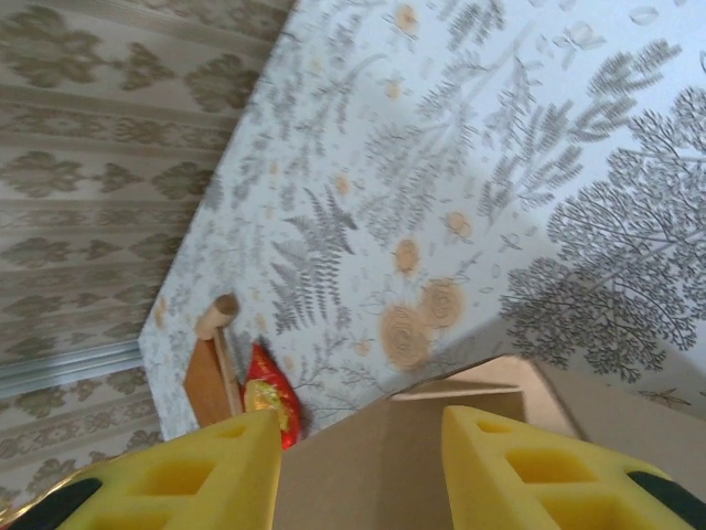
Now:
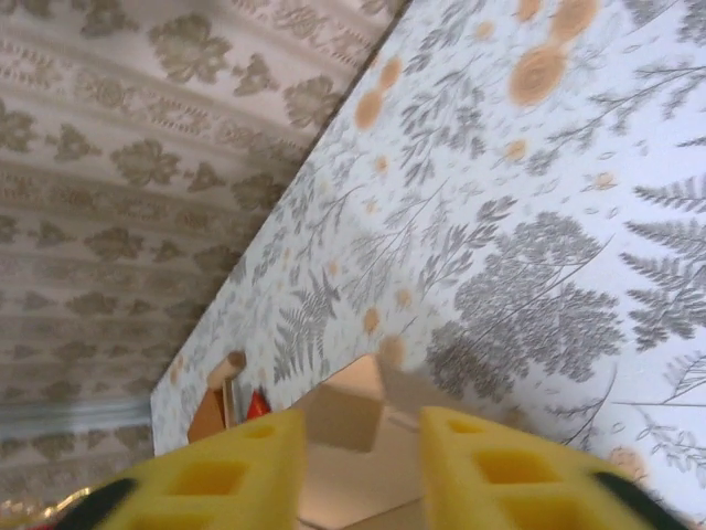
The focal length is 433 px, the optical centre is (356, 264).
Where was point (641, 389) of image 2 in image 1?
out of view
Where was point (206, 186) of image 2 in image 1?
[148, 80]
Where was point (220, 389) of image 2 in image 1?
[211, 339]
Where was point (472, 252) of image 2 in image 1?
[582, 148]
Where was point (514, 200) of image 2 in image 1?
[673, 48]
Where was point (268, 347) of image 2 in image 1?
[264, 289]
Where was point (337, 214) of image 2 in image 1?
[340, 105]
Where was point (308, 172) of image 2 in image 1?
[290, 47]
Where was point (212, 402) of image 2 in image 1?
[205, 353]
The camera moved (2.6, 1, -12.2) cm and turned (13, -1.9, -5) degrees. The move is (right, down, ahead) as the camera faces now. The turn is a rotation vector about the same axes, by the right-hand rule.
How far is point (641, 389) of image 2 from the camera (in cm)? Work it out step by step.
Match in image 1: out of view, so can't triangulate
Depth ≈ 22.8 cm
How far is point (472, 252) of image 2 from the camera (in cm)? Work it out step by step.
Match in image 1: (582, 148)
Lens distortion: small
Corrected for the turn = (582, 148) rotated by (-13, 1.9, 5) degrees = (599, 268)
Shift in x = 599 − 472 = 127 px
Pixels from centre = 599 − 356 = 243 px
Depth = (focal length × move right − pixels from centre × move ahead) ÷ shift = (433 × 2.6 − 243 × (-12.2)) ÷ 127 = (1125.8 − (-2964.6)) ÷ 127 = 4090.4 ÷ 127 = 32.2 cm
